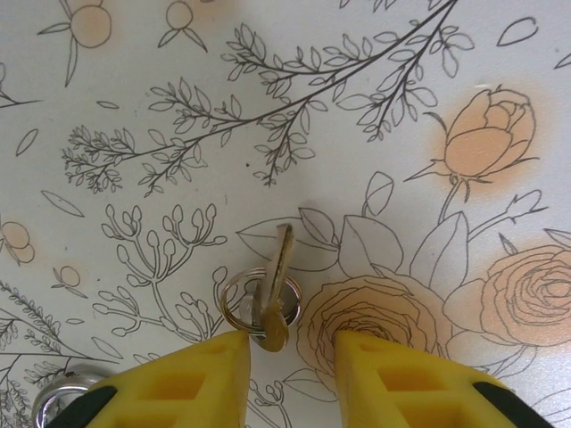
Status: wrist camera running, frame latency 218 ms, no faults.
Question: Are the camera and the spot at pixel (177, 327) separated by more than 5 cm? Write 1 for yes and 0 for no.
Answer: 1

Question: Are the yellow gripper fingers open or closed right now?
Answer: The gripper is open, with a gap between its fingers.

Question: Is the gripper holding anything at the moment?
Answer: No, the gripper does not appear to be holding anything.

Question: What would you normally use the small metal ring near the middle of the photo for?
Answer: Holding keys together

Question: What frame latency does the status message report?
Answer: The reported frame latency is 218 ms.

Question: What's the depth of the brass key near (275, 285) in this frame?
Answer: 8.9 cm.

